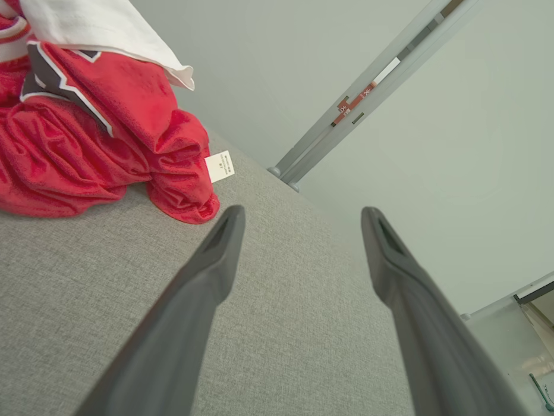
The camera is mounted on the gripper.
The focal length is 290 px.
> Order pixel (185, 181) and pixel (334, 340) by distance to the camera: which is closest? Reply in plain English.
That would be pixel (185, 181).
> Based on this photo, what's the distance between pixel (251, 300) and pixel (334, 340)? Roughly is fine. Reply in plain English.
Around 107 mm.
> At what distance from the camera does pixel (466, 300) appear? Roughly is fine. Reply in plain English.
Close to 1095 mm.
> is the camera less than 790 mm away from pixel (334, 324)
Yes
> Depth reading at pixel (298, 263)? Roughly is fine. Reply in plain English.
That's 347 mm.
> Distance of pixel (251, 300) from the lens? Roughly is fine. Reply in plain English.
I'd estimate 269 mm.
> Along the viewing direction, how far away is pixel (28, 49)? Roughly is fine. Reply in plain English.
Looks like 172 mm.
